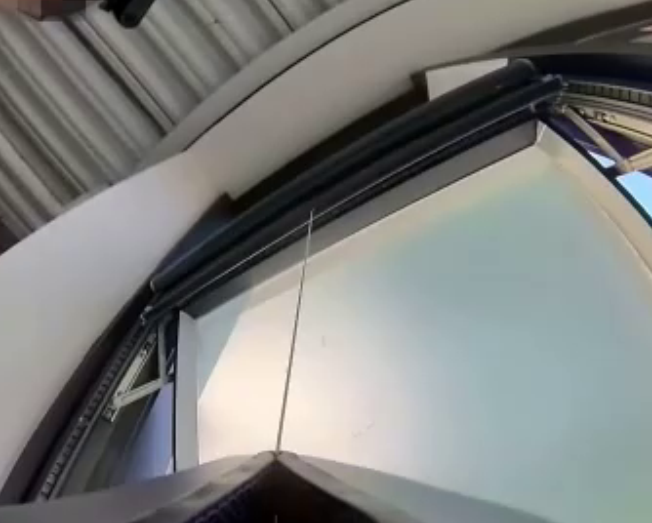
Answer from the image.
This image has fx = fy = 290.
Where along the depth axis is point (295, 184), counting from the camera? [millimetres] Its depth is about 501 mm.
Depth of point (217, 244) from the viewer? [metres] Somewhere near 0.546 m.
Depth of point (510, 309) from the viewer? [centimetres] Looks like 35.7 cm.
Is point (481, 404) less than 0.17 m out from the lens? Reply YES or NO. NO
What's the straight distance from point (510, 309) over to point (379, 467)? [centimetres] approx 26.3 cm
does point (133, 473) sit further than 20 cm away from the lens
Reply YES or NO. YES
